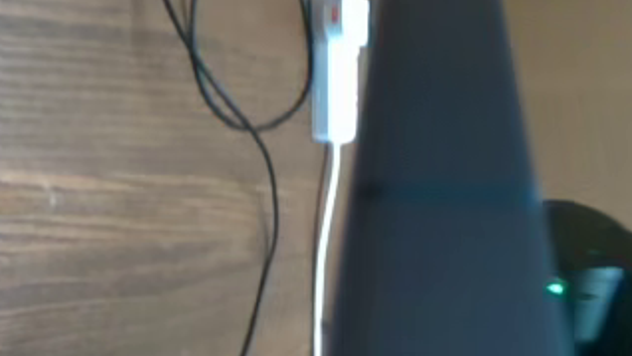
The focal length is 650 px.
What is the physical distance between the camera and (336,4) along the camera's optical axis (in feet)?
2.143

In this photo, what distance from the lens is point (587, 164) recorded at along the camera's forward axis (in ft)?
3.126

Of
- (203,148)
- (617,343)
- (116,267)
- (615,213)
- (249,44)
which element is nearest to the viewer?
(617,343)

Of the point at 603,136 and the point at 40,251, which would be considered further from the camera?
the point at 603,136

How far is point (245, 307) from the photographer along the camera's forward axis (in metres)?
0.598

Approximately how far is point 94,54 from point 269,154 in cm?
20.5

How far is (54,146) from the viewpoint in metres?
0.438

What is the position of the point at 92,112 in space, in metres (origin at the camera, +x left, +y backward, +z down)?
(0.152, -0.461, -0.046)

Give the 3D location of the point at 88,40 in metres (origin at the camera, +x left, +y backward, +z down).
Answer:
(0.154, -0.457, -0.094)

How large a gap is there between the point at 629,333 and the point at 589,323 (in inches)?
0.67

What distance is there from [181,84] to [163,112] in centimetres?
2.9

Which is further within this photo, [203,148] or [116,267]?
[203,148]

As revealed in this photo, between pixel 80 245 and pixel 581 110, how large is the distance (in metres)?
0.774

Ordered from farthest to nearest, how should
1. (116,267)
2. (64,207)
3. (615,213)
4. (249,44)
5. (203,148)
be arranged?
1. (615,213)
2. (249,44)
3. (203,148)
4. (116,267)
5. (64,207)

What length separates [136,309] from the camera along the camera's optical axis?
0.494m

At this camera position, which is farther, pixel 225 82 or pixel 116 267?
pixel 225 82

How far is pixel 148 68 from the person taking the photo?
19.76 inches

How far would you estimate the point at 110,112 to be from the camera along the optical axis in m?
0.473

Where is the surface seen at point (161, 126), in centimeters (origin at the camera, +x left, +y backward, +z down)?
(11.7, -51.4, -4.0)

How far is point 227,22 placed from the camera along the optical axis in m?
0.574

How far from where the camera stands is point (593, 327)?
0.274 metres

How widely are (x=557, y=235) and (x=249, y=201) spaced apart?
0.359 m

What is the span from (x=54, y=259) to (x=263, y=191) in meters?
0.220
